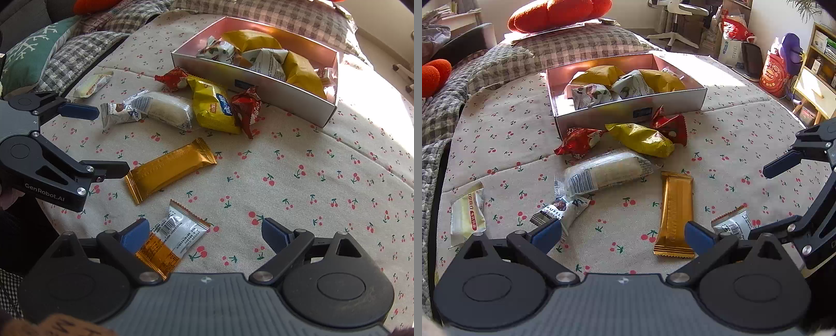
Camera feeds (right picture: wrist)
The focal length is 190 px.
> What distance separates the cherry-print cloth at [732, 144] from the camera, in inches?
10 inches
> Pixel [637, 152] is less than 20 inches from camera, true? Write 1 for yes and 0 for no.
1
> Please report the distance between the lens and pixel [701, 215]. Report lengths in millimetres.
201 millimetres
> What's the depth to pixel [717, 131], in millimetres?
283 millimetres
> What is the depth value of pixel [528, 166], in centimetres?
24 centimetres
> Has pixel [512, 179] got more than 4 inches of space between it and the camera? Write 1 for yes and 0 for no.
1
